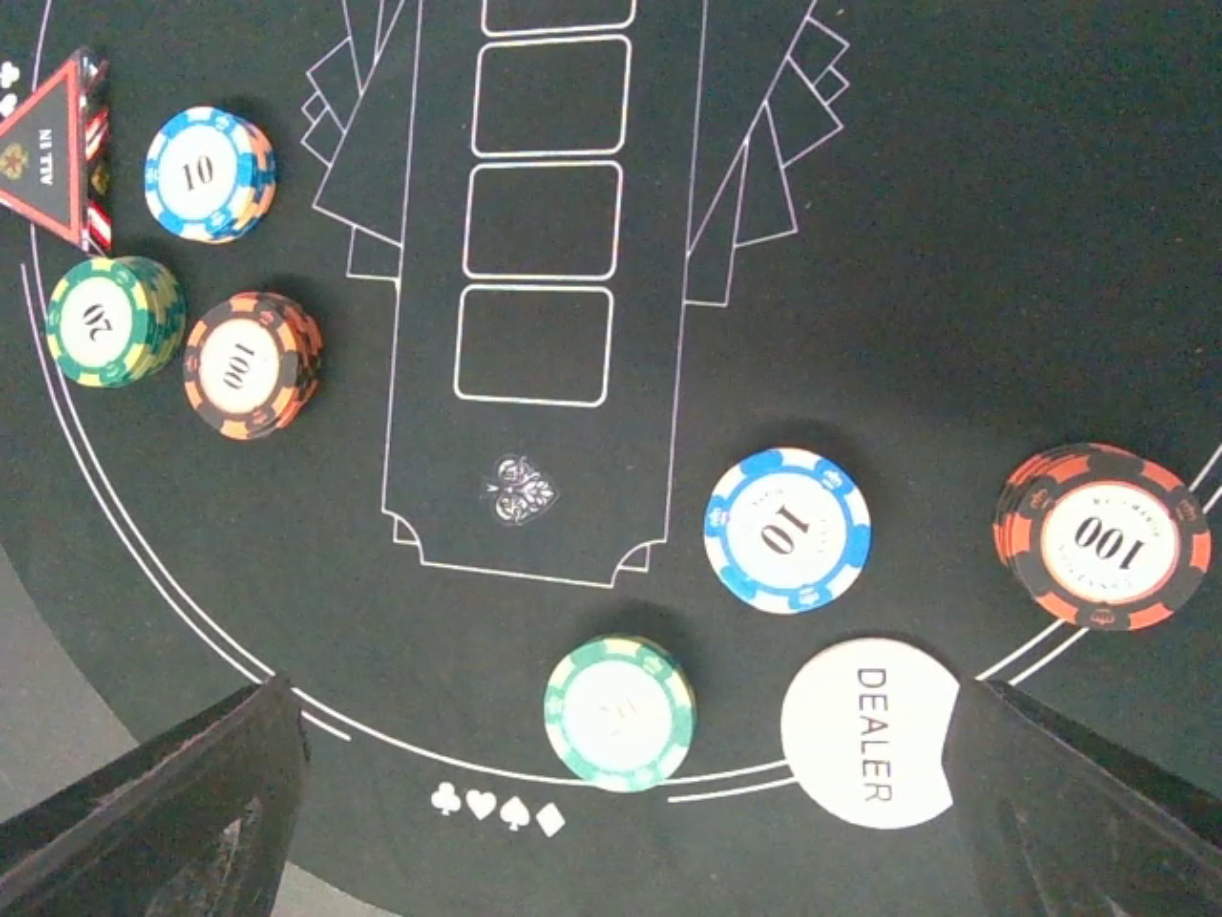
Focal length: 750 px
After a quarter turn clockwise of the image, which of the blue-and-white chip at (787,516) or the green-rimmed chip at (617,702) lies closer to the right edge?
the blue-and-white chip

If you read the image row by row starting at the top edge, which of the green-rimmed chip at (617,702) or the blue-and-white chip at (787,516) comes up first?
the blue-and-white chip

